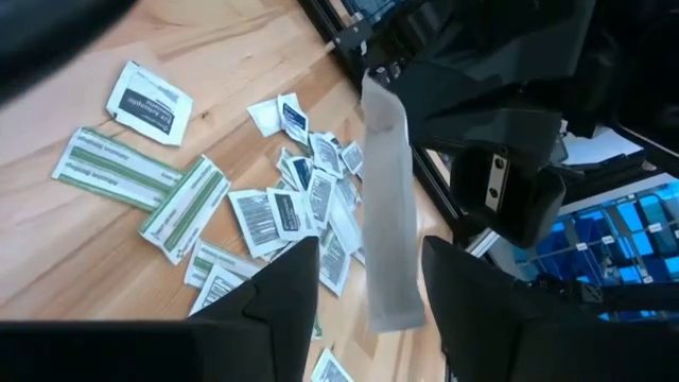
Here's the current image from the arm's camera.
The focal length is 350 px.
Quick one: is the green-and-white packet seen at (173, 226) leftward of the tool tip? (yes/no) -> Yes.
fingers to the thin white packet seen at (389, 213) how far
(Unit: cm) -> 1.4 centimeters.
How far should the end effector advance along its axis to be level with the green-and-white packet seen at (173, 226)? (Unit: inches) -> 4.5 inches.
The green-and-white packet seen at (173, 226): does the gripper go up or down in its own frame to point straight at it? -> Down.
